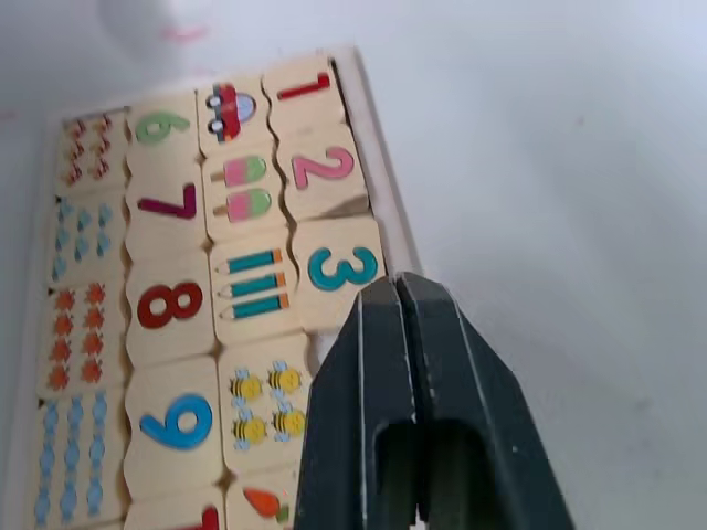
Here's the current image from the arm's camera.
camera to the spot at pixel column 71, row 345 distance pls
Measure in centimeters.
About 13.7 cm.
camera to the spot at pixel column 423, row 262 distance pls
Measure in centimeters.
About 13.8 cm.
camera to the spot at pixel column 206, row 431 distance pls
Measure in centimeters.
About 12.1 cm.
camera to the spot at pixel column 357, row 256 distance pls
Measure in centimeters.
About 13.7 cm.
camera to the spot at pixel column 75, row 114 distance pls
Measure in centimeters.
About 18.1 cm.
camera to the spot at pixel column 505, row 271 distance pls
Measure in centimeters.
About 13.5 cm.
